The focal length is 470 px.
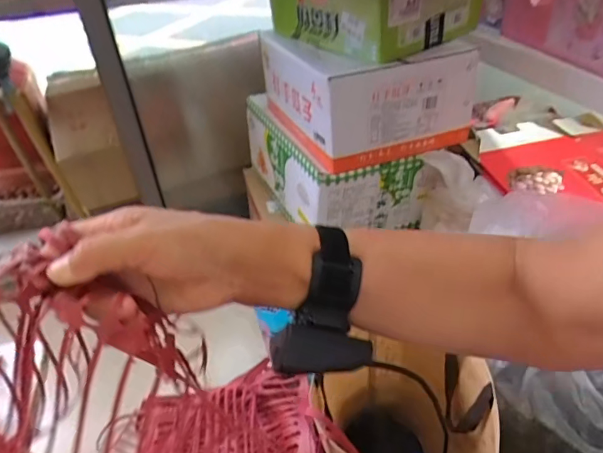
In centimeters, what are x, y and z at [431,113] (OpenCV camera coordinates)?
(23.5, -20.3, 84.2)

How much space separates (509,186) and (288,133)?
456 millimetres

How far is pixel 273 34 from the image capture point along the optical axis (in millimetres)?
957

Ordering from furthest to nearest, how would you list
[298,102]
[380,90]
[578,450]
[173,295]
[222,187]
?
[222,187]
[298,102]
[380,90]
[578,450]
[173,295]

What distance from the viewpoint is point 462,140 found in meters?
0.92

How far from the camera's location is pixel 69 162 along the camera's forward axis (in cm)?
147.6

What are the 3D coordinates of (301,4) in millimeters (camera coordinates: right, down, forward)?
(-1, -412, 865)

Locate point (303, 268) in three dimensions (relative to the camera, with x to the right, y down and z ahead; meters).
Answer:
(0.001, 0.028, 0.317)

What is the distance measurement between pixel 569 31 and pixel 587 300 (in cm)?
64.1

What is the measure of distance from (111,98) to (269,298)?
0.97 metres

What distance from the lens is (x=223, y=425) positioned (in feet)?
2.73

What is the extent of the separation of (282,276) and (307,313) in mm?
35

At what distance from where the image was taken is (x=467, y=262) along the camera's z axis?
32.3 centimetres

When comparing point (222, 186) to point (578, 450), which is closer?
point (578, 450)

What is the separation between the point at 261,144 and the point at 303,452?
0.68 meters

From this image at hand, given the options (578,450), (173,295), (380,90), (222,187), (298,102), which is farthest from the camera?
(222,187)

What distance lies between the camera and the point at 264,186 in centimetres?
115.9

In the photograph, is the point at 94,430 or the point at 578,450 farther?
the point at 94,430

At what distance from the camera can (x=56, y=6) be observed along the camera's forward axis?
1.14 metres

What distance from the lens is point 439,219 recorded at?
0.89 metres

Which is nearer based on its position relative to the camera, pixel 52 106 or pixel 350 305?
pixel 350 305

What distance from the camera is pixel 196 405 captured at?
2.861 ft

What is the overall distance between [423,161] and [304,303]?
61.9cm
